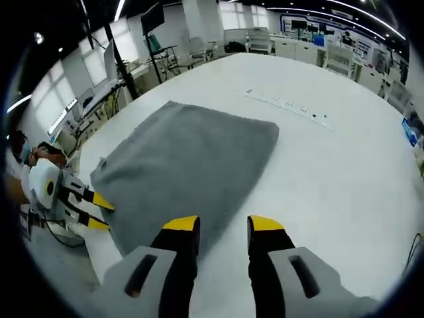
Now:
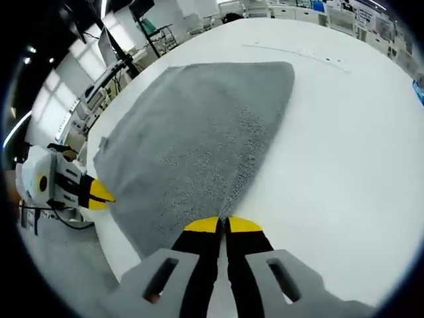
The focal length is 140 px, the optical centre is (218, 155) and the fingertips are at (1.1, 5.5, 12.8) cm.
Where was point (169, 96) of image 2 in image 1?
[166, 136]
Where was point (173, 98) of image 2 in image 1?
[169, 140]
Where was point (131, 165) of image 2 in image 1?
[126, 191]
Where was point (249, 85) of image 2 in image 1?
[236, 141]
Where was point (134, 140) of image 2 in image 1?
[130, 169]
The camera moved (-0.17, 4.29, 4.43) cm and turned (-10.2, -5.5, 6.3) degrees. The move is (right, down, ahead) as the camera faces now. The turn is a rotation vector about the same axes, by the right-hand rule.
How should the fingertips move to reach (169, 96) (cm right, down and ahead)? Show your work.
In image 1: (166, 136)
Lens distortion: too large to triangulate
Depth ≈ 23.9 cm
Right of the camera ≈ -9.2 cm
Down from the camera ≈ -11.3 cm
Offset = (right, down, depth) − fingertips = (-9.2, -11.3, 23.9) − (1.1, 5.5, 12.8) = (-10.3, -16.8, 11.1) cm
Between the fingers? no
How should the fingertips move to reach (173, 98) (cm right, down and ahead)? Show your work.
In image 1: (169, 140)
Lens distortion: too large to triangulate
Depth ≈ 23.0 cm
Right of the camera ≈ -8.0 cm
Down from the camera ≈ -10.3 cm
Offset = (right, down, depth) − fingertips = (-8.0, -10.3, 23.0) − (1.1, 5.5, 12.8) = (-9.1, -15.8, 10.2) cm
Between the fingers? no
